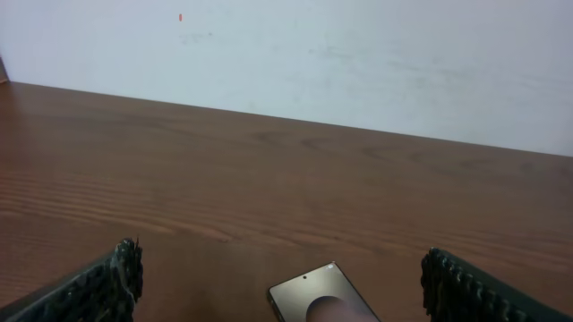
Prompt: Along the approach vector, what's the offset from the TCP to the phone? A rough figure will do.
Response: 11 cm

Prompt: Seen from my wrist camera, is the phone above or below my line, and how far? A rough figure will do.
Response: down 15 cm

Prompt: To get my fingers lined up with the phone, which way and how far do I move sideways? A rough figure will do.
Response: right 3 cm

